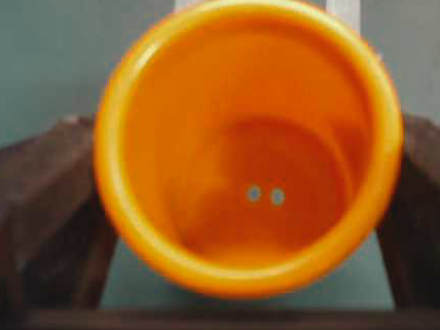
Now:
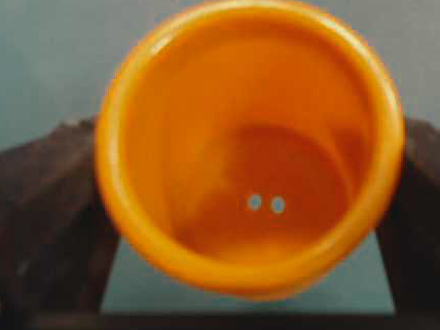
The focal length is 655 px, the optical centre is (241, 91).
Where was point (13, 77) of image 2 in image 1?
out of view
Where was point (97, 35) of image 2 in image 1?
out of view
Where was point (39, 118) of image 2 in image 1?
out of view
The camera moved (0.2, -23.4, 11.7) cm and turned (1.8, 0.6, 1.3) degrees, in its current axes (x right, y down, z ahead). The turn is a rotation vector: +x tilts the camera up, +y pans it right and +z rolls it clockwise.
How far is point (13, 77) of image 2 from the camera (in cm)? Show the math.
Same point in image 1: out of view, so can't triangulate
Depth by eye ~ 16.3 cm
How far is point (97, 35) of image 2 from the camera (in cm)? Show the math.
Same point in image 1: out of view, so can't triangulate
Depth by eye ~ 16.4 cm
